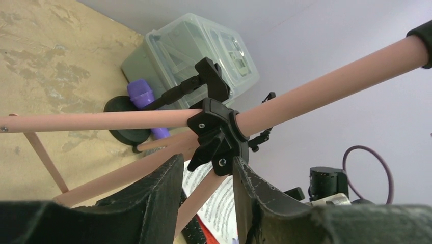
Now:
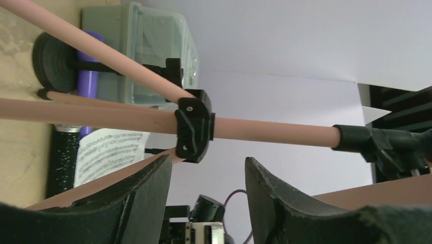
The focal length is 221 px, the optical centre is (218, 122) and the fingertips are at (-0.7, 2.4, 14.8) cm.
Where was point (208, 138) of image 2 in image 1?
[238, 142]
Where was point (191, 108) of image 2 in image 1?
[202, 124]
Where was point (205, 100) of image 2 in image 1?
[210, 109]
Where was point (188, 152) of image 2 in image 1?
[226, 167]
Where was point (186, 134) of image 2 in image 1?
[205, 155]
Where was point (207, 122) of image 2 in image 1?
[227, 128]
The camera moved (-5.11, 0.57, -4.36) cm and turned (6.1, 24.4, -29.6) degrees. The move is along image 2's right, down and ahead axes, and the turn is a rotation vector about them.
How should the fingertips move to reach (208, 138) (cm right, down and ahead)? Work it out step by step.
In image 1: (238, 142)
Lens distortion: small
With the camera's turn undone = (238, 142) rotated by (-6.1, -24.4, 29.6) degrees = (124, 150)
Shift in x = 124 - 208 = -84 px
Pixels from centre = 124 - 218 = -94 px
Depth = (focal length * move right - pixels from centre * move ahead) / shift = (221 * (-5.11) - (-94) * (-4.36)) / (-84) = (-1129.31 - 409.84) / (-84) = -1539.15 / (-84) = 18.3 cm
Right of the camera = (x - centre x) * depth / focal length = (208 - 218) * 18.3 / 221 = -0.8 cm
Down from the camera = (y - centre y) * depth / focal length = (138 - 122) * 18.3 / 221 = 1.3 cm
From the fingertips = (right, down, depth) - fingertips = (-0.8, 1.3, 18.3) - (-0.7, 2.4, 14.8) = (-0.1, -1.1, 3.5) cm
Between the fingers? no
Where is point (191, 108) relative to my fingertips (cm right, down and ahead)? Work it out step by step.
In image 1: (202, 124)
Lens distortion: small
With the camera's turn undone = (202, 124) rotated by (-6.1, -24.4, 29.6) degrees = (97, 113)
Shift in x = 97 - 191 = -94 px
Pixels from centre = 97 - 218 = -121 px
Depth = (focal length * move right - pixels from centre * move ahead) / shift = (221 * (-5.11) - (-121) * (-4.36)) / (-94) = (-1129.31 - 527.56) / (-94) = -1656.87 / (-94) = 17.6 cm
Right of the camera = (x - centre x) * depth / focal length = (191 - 218) * 17.6 / 221 = -2.2 cm
Down from the camera = (y - centre y) * depth / focal length = (108 - 122) * 17.6 / 221 = -1.1 cm
From the fingertips = (right, down, depth) - fingertips = (-2.2, -1.1, 17.6) - (-0.7, 2.4, 14.8) = (-1.5, -3.5, 2.8) cm
Between the fingers? no
